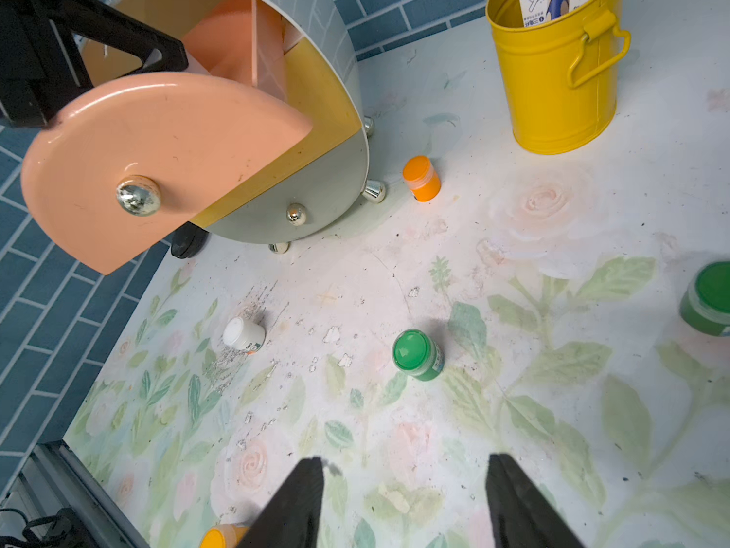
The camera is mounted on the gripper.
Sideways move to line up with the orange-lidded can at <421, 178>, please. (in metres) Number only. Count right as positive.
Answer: 0.025
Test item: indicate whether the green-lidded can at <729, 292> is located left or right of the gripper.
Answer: right
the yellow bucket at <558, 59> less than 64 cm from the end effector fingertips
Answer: yes
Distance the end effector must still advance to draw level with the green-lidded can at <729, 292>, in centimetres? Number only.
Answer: 10.2
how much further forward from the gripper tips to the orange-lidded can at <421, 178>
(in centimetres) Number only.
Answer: 29.2
